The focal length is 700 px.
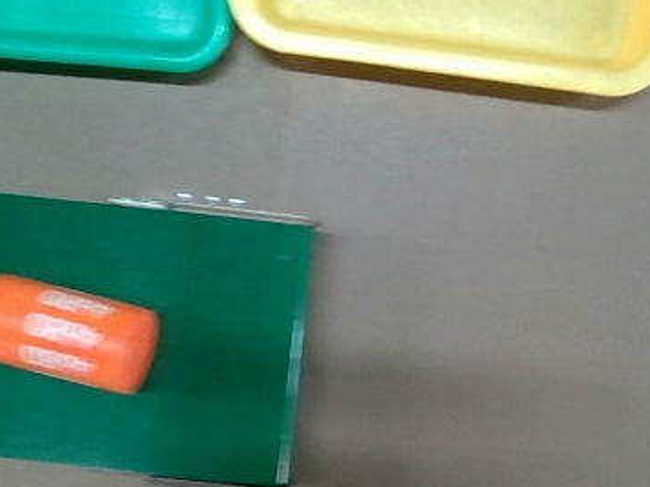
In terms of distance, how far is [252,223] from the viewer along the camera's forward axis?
38.3 centimetres

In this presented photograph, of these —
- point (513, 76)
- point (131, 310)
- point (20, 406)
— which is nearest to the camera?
point (131, 310)

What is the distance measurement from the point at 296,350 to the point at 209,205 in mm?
116

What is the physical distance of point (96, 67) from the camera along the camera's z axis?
0.451m

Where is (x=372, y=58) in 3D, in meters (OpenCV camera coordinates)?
(0.028, -0.108, 0.424)

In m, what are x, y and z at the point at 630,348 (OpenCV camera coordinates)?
(0.200, 0.069, 0.447)

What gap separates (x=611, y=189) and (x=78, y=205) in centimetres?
32.0

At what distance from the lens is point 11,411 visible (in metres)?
0.390

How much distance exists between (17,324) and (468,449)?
0.935 feet

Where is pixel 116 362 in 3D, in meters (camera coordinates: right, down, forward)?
(-0.105, 0.061, 0.353)

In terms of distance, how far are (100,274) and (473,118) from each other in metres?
0.242

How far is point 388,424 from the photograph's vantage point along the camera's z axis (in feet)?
1.485

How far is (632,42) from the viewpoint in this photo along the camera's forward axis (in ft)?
1.418

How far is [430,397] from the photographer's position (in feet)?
1.481

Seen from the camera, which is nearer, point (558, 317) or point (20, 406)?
point (20, 406)

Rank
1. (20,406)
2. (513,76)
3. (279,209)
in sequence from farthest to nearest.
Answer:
(279,209) → (513,76) → (20,406)

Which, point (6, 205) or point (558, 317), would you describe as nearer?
point (6, 205)

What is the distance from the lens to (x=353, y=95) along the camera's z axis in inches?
17.58

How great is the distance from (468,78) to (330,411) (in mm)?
229

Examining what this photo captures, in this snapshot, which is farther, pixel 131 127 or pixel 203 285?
pixel 131 127

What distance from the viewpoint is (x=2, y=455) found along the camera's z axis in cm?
39.0

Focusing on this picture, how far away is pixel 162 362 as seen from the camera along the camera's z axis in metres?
0.389

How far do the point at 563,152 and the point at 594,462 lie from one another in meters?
0.205
